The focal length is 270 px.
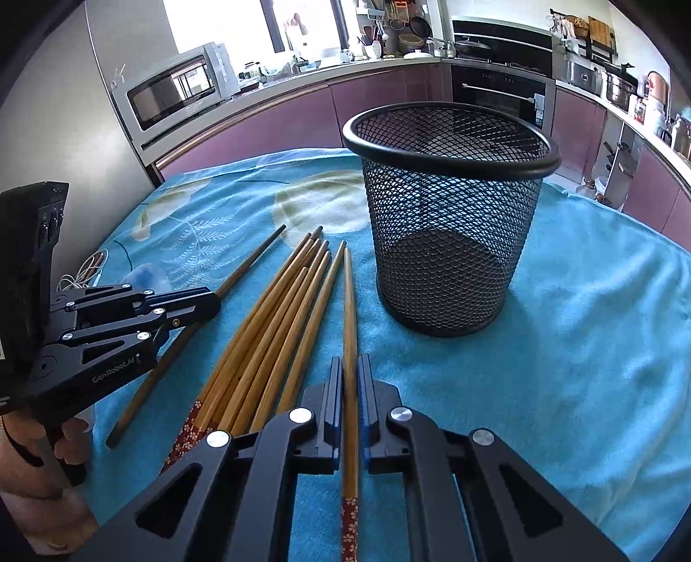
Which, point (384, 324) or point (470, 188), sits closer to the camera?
point (470, 188)

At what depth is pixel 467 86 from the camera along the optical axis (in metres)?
1.403

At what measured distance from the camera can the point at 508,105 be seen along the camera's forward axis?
1324mm

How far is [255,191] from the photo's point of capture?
274mm

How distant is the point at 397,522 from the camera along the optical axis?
0.274 ft

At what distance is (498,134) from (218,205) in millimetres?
294

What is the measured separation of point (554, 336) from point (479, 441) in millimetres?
101

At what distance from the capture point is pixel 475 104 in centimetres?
149.7

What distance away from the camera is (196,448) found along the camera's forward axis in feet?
0.193

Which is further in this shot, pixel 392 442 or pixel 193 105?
pixel 193 105

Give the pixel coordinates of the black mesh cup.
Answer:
(449,225)

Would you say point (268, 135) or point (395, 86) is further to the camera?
point (395, 86)

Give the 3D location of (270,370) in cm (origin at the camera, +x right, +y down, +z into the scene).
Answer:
(-4.2, 3.9, 13.8)

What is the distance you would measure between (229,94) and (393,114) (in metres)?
0.921

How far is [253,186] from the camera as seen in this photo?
28.5 centimetres

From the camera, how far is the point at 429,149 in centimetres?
12.4

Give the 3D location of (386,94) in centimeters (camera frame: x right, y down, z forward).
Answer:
(21.3, -110.1, 110.3)

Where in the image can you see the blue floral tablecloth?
[583, 346]

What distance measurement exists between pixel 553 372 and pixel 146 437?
0.253m
